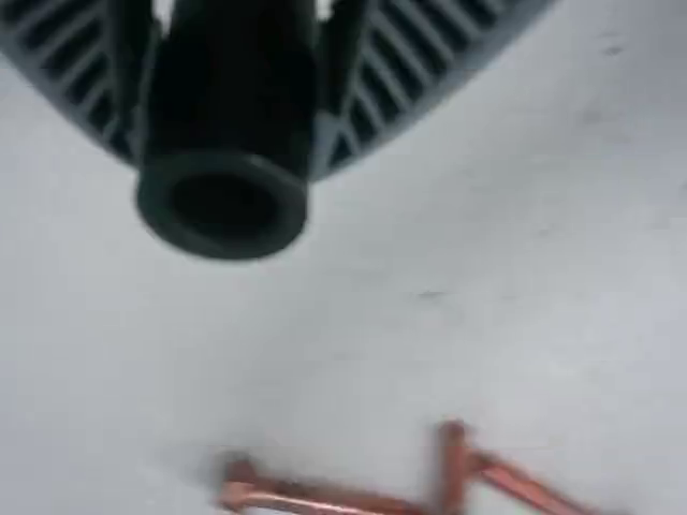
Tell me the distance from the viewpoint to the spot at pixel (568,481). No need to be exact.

about 20 centimeters

